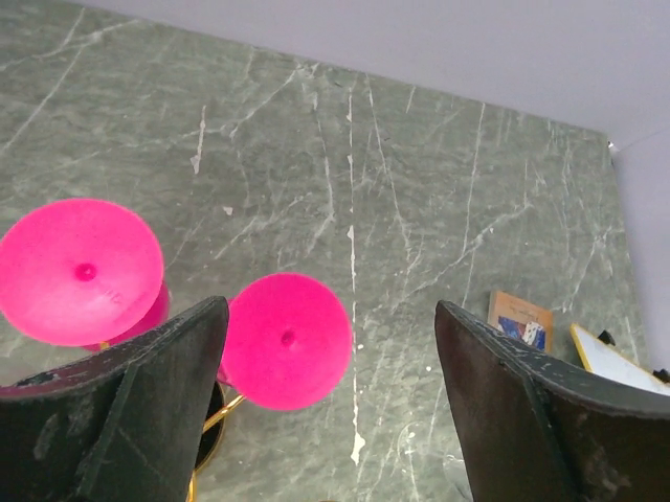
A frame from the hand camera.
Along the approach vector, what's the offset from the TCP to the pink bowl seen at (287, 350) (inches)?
0.9 inches ahead.

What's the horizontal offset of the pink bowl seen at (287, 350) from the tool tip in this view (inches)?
Approximately 1.1 inches left.

